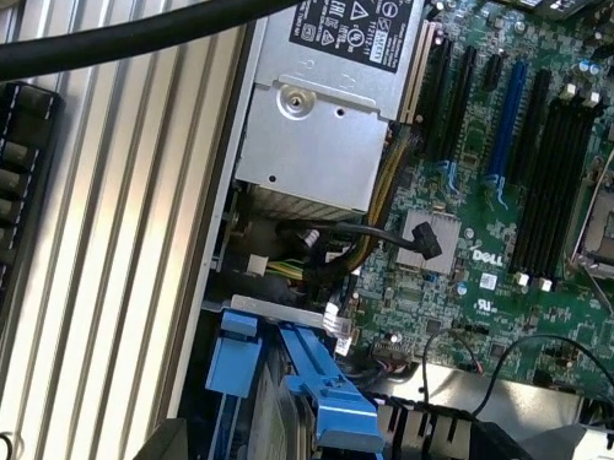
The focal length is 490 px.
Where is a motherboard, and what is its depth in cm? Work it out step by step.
Pixel: (493, 189)
Edges: (512, 341), (559, 22)
Apparent size = sqrt((559 - 512)^2 + (341 - 22)^2) = 322 px
True size ≈ 25.9 cm
Distance = focal length * true size / apparent size = 490 * 25.9 / 322 = 39.4 cm
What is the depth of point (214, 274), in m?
0.241
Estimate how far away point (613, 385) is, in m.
0.402
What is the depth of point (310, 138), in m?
0.217
